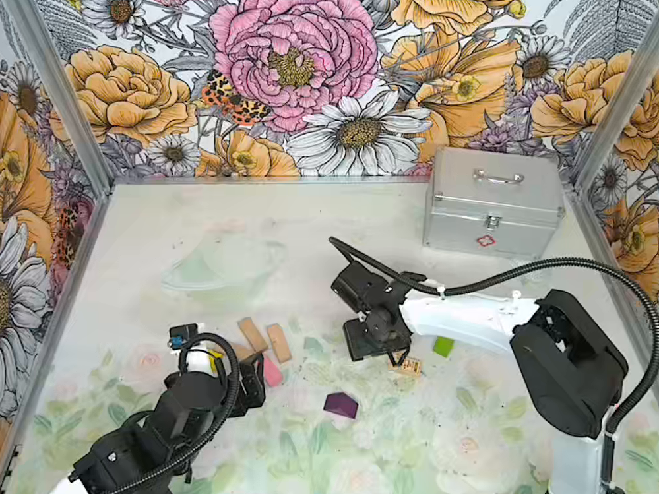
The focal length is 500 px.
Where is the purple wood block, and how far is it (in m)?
(342, 403), 0.883 m
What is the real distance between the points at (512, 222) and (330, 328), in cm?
42.5
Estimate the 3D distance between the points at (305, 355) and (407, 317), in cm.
33.8
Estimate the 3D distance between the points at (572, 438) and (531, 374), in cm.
8.5
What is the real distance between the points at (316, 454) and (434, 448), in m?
0.199
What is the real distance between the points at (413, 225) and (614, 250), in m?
0.479
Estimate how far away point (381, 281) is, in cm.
76.6
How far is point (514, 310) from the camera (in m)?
0.555
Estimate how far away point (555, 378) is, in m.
0.495
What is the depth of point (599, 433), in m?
0.526
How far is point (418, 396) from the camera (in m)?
0.898
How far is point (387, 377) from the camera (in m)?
0.916
